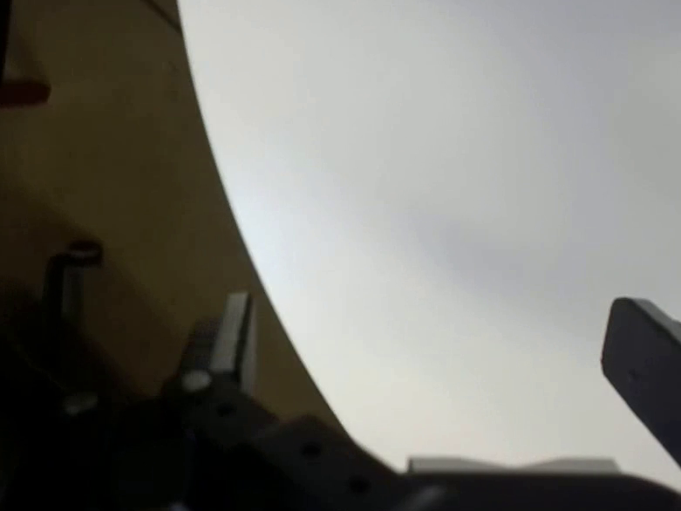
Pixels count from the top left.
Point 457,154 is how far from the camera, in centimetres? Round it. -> I'd say 28 centimetres.
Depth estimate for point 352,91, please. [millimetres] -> Looks like 288 millimetres.
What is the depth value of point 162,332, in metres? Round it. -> Somewhere near 1.34 metres.
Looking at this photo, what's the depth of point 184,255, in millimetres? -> About 1255 millimetres from the camera.
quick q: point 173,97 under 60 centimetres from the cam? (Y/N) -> N.
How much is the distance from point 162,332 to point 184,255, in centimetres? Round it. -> 19 centimetres or so.
